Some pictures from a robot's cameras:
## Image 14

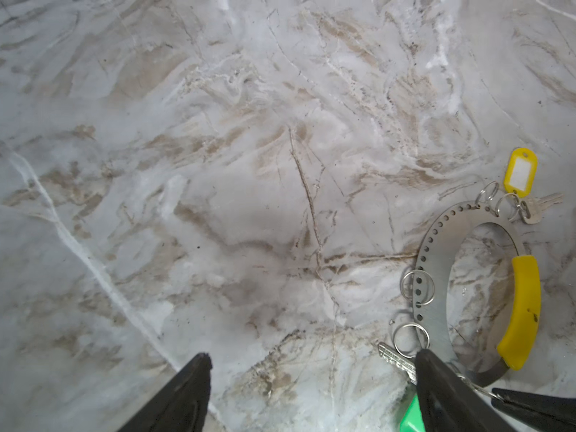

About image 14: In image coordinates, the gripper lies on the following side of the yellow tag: left.
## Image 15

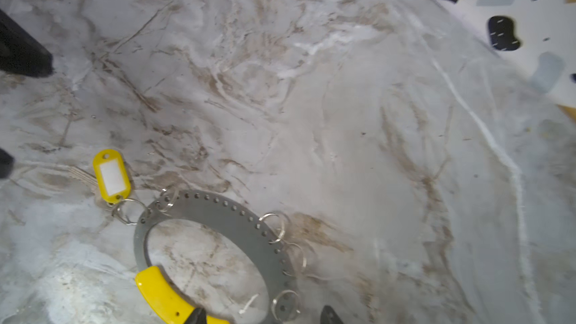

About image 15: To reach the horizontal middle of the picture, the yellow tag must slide right.
